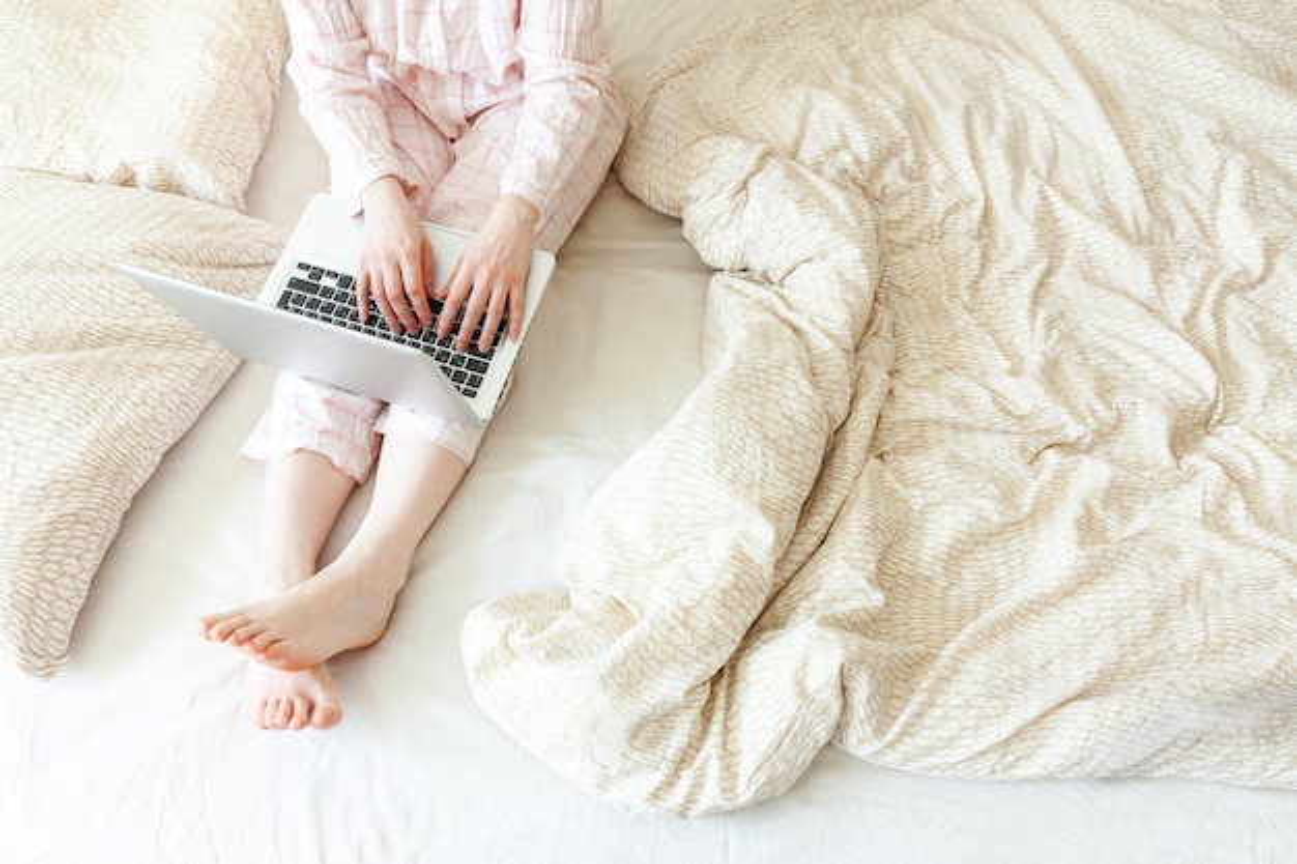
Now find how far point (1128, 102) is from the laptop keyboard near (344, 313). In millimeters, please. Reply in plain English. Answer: The Euclidean distance from the laptop keyboard near (344, 313) to point (1128, 102) measures 810 mm.
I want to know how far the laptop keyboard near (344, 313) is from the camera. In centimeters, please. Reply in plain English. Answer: From the lens, the laptop keyboard near (344, 313) is about 136.6 cm away.
